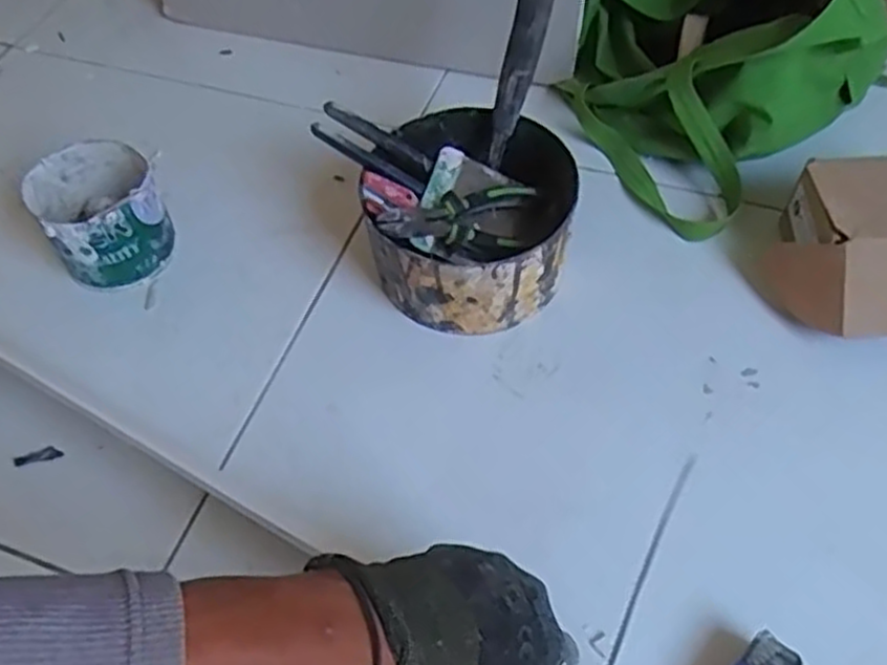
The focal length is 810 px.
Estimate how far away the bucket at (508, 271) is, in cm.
67.8
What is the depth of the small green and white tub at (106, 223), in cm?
70.4
